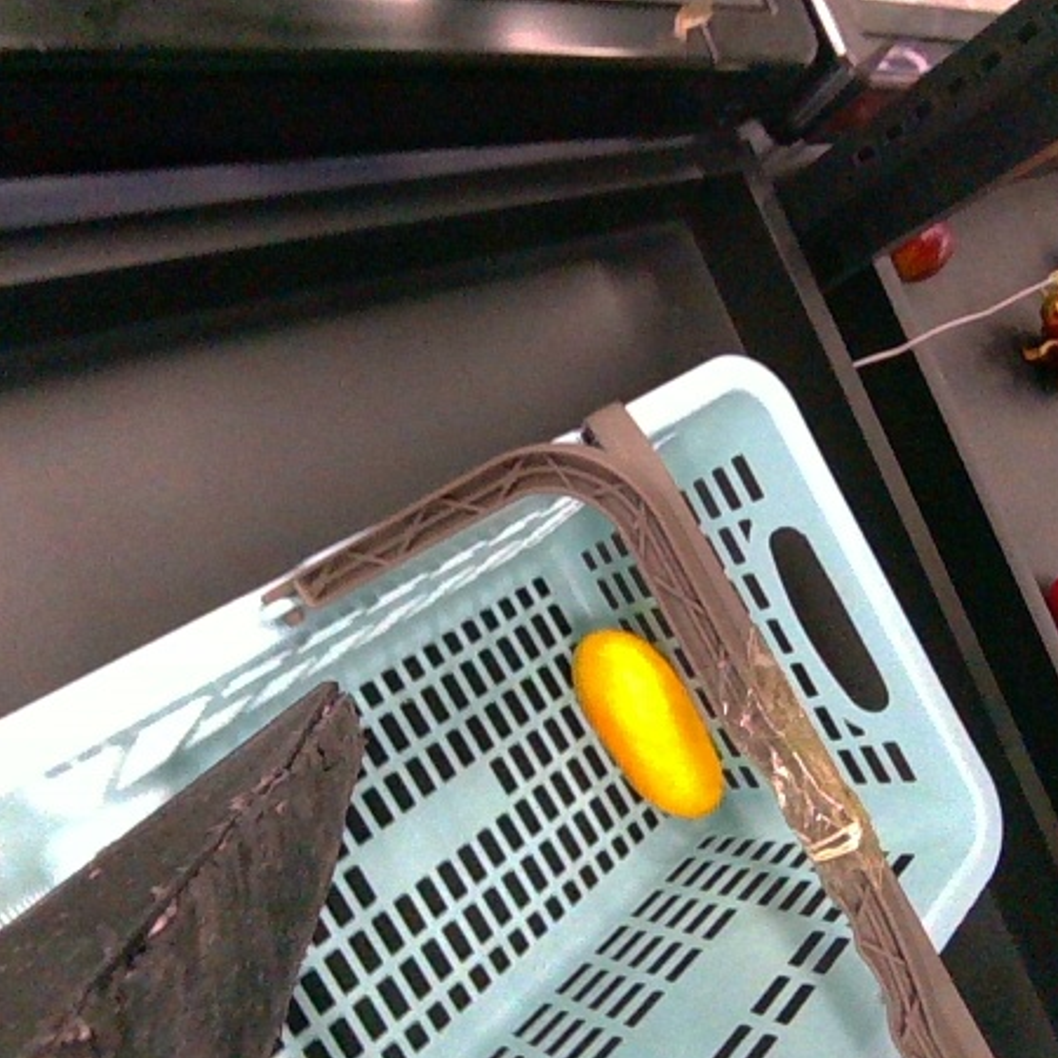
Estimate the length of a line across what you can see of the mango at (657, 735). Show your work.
True size: about 12.6 cm
Endpoints: (595, 631), (706, 816)
Apparent size = sqrt((706 - 595)^2 + (816 - 631)^2) = 216 px
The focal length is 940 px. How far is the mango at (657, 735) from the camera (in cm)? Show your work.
Depth = focal length * true size / apparent size = 940 * 12.6 / 216 = 54.8 cm
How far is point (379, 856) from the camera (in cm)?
48.9
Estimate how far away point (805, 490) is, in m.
0.469
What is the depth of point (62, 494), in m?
0.456
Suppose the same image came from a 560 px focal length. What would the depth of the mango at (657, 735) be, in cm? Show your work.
Depth = focal length * true size / apparent size = 560 * 12.6 / 216 = 32.7 cm
